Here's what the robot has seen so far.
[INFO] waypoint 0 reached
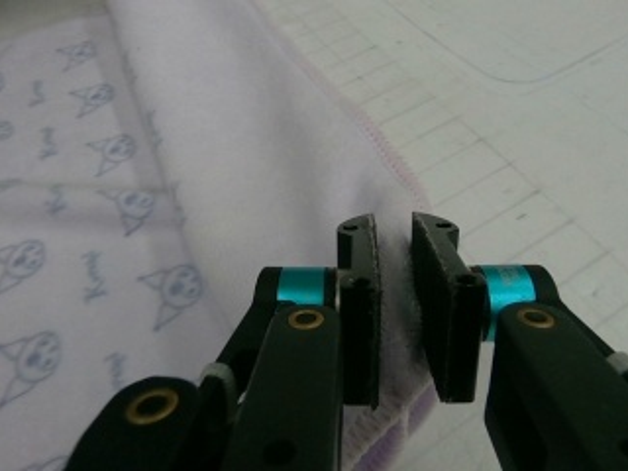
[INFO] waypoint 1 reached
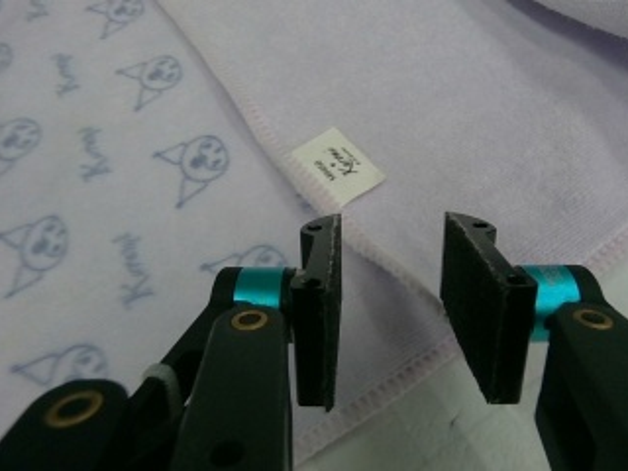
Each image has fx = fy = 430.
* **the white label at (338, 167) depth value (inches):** 5.8
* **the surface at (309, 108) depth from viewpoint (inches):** 6.3
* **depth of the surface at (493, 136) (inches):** 5.5
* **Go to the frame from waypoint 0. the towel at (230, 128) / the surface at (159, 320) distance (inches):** 3.8
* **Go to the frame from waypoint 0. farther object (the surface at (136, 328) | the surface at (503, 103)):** surface at (503, 103)
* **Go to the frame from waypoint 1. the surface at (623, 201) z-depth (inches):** 4.8
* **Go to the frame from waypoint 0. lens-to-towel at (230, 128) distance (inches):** 8.4
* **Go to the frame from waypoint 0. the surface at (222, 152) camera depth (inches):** 8.2
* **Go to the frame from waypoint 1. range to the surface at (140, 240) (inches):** 5.8
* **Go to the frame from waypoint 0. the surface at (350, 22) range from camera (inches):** 10.8
